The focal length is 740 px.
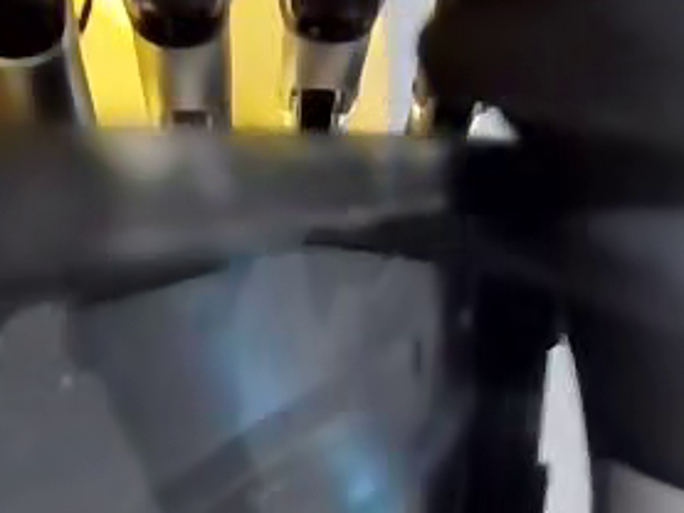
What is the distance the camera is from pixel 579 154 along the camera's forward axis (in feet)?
0.201

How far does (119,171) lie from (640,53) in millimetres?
36

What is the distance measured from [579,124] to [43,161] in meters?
0.039

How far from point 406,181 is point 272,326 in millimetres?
18

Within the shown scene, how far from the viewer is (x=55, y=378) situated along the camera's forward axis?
0.188 feet

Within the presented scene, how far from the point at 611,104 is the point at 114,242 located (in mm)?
37

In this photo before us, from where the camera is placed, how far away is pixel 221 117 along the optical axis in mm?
119

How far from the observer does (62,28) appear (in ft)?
0.327

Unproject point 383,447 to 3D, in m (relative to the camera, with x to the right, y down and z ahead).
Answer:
(0.005, 0.023, 0.088)

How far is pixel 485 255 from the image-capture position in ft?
0.235

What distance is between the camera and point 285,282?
71 mm

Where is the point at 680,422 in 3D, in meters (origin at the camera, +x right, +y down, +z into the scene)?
(0.029, 0.015, 0.066)

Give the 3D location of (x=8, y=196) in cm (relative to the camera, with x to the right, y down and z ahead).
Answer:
(-2.2, -0.4, 5.0)

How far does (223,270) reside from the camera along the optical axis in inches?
2.53

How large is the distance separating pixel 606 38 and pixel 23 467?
0.052 meters

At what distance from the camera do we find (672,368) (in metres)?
0.063

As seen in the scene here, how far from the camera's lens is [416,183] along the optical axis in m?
0.067
